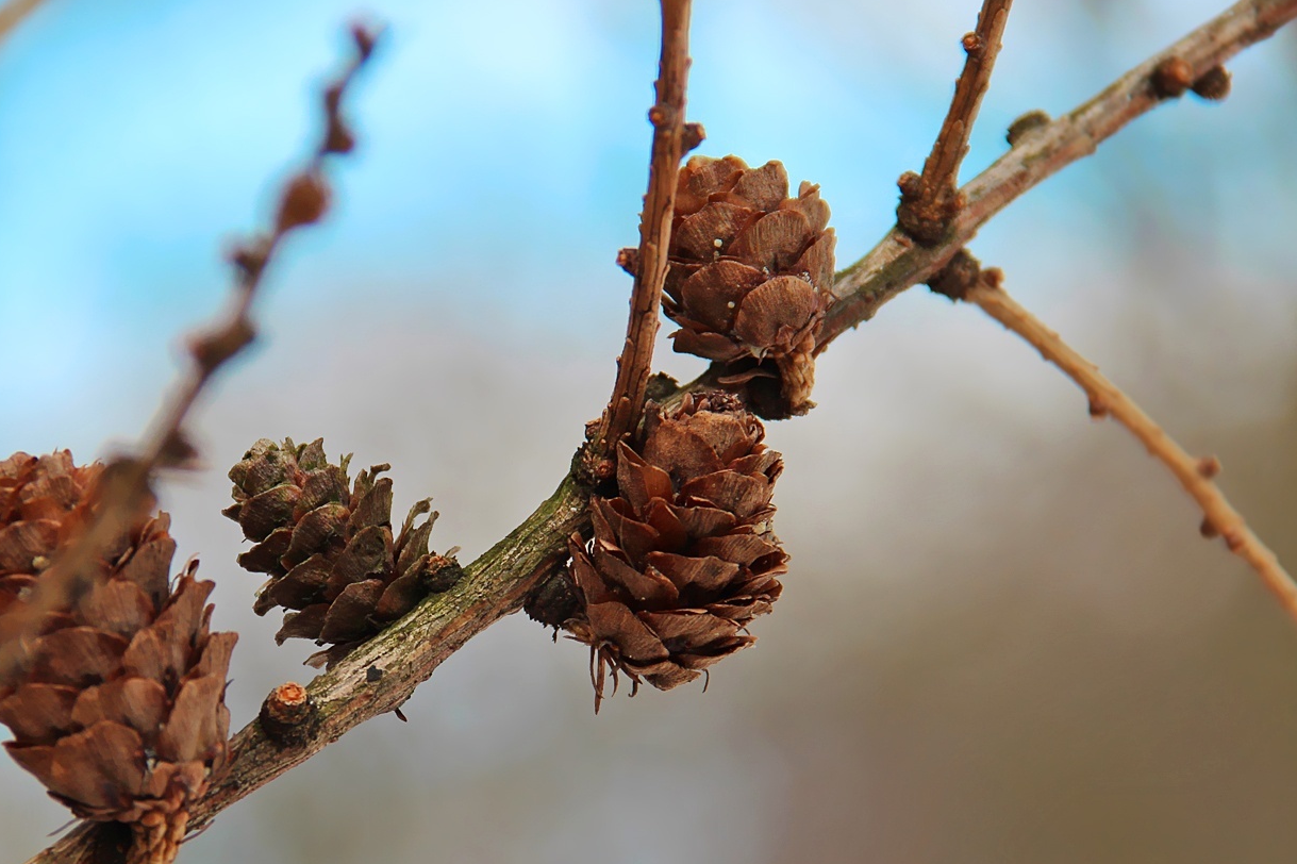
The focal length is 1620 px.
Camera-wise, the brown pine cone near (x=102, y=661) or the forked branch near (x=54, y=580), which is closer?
the forked branch

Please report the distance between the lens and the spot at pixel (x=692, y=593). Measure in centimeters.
15.0 centimeters

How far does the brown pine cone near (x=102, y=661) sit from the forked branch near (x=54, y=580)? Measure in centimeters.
3.2 centimeters

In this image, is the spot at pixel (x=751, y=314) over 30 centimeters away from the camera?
no

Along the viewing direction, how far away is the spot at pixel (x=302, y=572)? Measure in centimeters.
15.9 centimeters

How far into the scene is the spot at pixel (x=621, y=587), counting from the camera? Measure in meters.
0.150 meters

